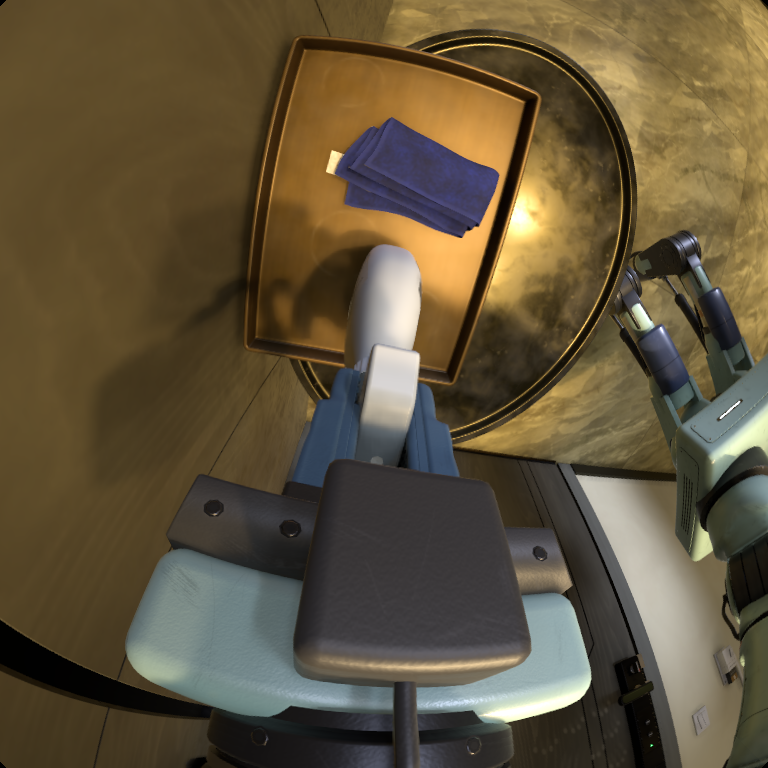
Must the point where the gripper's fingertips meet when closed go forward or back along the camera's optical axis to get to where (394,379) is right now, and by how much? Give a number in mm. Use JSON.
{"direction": "back", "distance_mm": 40}

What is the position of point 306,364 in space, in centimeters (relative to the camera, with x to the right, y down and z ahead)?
(-9.8, -2.5, 40.1)

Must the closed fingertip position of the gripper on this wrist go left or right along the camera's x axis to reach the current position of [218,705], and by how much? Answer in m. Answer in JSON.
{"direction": "left", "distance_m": 0.025}

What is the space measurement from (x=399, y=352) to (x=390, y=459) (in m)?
0.041

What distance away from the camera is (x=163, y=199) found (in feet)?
0.482

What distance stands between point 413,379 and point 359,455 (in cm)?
3.5

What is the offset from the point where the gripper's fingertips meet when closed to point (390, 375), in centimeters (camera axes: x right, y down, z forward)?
(0.5, -1.1, -3.9)

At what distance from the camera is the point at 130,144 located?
0.098 meters

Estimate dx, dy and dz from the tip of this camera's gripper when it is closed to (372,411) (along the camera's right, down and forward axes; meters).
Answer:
(-0.002, 0.002, -0.042)

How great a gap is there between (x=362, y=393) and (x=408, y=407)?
0.072ft

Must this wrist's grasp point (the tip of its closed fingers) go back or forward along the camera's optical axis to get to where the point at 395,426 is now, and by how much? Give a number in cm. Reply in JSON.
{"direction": "back", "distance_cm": 3.9}

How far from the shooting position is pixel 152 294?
16.9 cm

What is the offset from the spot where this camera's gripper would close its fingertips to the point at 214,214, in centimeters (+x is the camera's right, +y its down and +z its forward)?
(-13.7, -14.7, 5.9)

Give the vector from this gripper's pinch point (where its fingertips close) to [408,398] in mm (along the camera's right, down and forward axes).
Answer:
(11, -3, -41)

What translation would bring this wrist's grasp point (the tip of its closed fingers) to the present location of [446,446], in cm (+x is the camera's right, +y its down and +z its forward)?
(2.5, 1.5, -4.3)

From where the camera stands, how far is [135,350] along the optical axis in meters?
0.164

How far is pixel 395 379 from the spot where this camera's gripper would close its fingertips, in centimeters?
4.1

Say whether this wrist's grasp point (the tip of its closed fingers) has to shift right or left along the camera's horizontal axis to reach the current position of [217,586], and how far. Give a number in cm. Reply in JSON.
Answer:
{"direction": "left", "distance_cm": 2.8}

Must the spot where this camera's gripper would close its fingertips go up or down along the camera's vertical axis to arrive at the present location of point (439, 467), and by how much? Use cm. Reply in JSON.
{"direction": "down", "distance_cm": 2.0}

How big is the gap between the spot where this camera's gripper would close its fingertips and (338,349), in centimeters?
23.3
